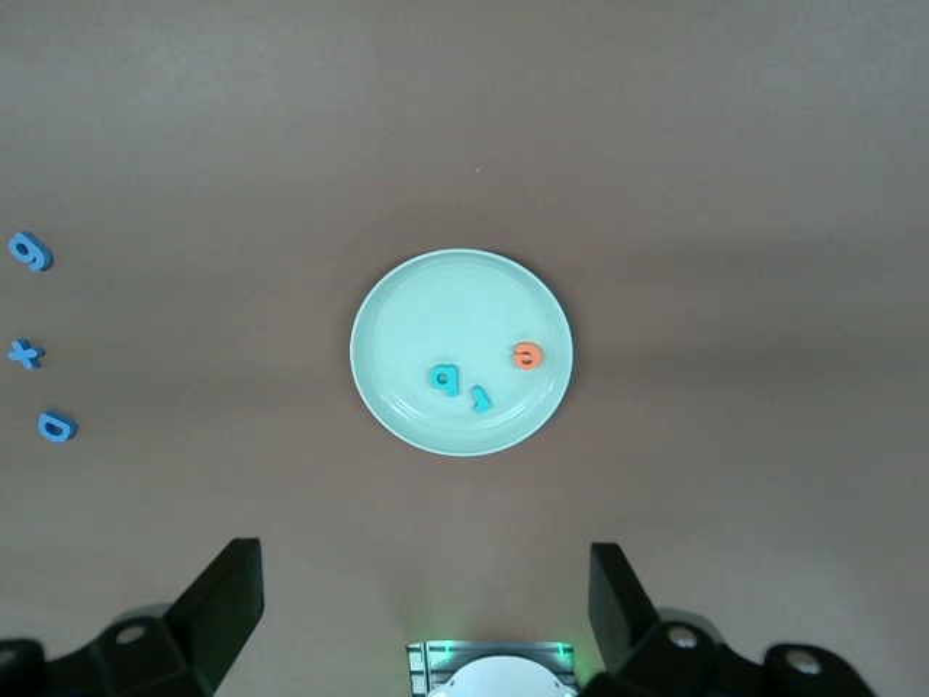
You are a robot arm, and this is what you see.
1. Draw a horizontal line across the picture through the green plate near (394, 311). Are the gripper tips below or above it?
below
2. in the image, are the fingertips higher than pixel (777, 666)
yes
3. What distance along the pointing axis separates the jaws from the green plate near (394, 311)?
35.2 centimetres
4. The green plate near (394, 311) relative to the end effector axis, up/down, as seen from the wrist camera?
5.5 centimetres up
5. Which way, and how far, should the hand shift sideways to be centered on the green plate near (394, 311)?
5.2 centimetres left
